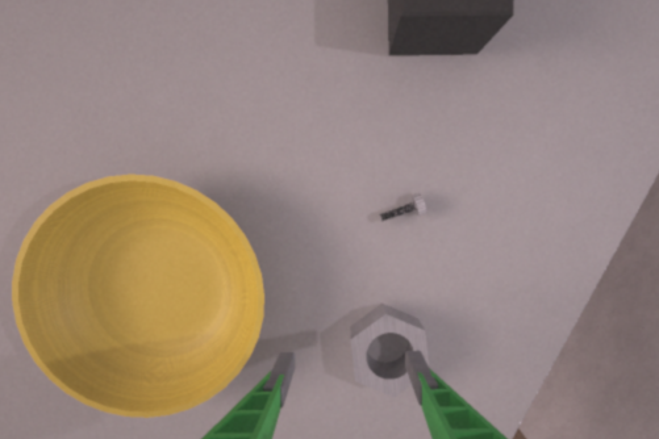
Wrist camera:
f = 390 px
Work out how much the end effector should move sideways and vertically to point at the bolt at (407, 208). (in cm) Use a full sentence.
Along its own axes, the gripper should go toward the bolt at (407, 208) by 3.1 cm right and 6.2 cm up.
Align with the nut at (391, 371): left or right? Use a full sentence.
To line up with the nut at (391, 371), the gripper must shift right.
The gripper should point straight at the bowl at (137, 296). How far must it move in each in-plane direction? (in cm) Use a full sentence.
The lateral and vertical move bringing the gripper in line with the bowl at (137, 296) is 11.4 cm left and 1.5 cm up.
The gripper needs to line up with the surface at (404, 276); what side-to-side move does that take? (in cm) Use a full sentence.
The arm's lateral step to align the jaws with the surface at (404, 276) is 3.1 cm right.
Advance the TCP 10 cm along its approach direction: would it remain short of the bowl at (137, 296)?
no
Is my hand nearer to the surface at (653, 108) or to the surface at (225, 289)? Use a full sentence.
Measured against the surface at (653, 108) and the surface at (225, 289), the gripper tips sit closer to the surface at (225, 289).
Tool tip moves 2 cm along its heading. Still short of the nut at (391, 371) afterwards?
yes
